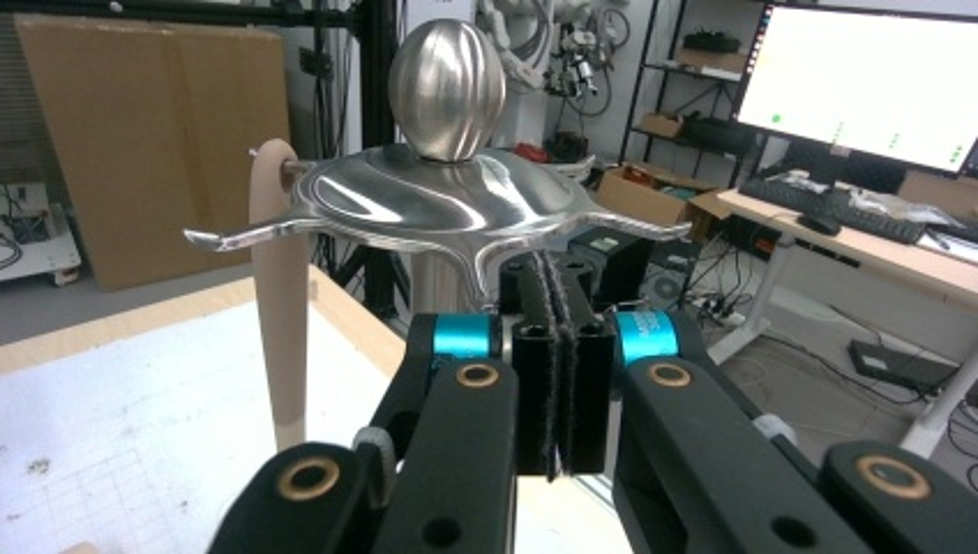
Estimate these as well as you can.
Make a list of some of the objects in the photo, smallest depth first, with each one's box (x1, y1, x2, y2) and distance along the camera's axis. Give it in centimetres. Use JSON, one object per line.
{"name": "wooden desk", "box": [0, 270, 630, 552], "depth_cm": 49.7}
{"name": "wooden desk", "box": [710, 189, 978, 457], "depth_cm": 107.4}
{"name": "black computer mouse", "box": [796, 215, 842, 235], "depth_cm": 125.5}
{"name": "computer monitor", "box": [731, 5, 978, 185], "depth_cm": 128.0}
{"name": "black keyboard", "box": [738, 180, 925, 245], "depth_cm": 140.1}
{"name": "large cardboard box", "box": [16, 16, 288, 291], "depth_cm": 167.5}
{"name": "open cardboard box", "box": [595, 164, 731, 240], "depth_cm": 248.5}

